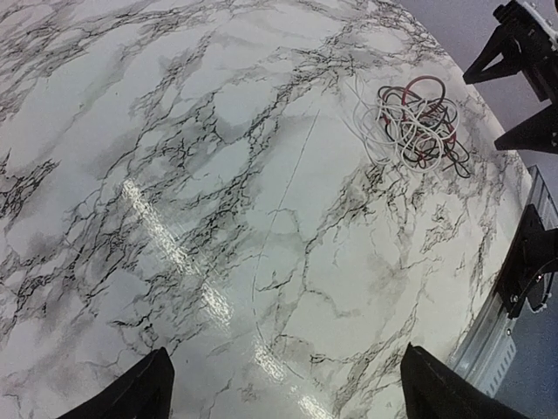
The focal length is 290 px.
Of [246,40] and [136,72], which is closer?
[136,72]

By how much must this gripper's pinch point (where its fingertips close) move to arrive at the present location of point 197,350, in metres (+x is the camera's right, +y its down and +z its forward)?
(-0.064, 0.044, 0.098)

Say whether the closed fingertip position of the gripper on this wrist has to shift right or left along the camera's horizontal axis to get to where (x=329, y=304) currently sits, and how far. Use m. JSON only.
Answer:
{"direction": "right", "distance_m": 0.035}

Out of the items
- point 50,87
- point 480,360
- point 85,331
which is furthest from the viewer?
point 480,360

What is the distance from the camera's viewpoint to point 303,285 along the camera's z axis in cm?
22.8

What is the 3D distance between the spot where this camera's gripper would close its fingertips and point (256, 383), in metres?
0.130

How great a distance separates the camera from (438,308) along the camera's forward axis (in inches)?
10.42

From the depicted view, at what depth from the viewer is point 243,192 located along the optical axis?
231 millimetres

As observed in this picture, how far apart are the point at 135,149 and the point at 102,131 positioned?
36 mm

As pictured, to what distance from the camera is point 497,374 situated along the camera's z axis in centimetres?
27.9

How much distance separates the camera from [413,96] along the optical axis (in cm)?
32.9

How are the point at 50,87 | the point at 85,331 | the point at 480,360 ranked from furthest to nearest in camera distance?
the point at 480,360 → the point at 50,87 → the point at 85,331

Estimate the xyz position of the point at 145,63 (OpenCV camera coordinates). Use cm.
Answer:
(-13.0, -14.2, 23.0)

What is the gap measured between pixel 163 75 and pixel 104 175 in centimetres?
10.6

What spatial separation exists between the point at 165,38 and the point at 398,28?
0.341 meters

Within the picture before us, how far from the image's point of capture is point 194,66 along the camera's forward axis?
24.5 centimetres

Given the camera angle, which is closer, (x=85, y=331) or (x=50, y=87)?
(x=85, y=331)

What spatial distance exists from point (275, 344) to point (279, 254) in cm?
7.0

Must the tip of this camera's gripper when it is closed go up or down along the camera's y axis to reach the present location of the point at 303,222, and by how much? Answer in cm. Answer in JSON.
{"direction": "up", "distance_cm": 4.8}

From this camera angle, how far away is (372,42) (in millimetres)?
334

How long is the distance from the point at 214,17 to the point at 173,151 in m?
0.173

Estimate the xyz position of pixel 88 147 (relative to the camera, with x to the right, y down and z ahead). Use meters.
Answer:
(-0.159, -0.055, 0.198)

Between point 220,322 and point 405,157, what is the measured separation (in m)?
0.245

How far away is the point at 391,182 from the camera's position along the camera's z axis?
28.1cm

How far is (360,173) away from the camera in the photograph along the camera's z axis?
271 mm

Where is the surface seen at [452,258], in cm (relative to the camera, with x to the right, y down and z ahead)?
(18.4, 4.7, 28.5)
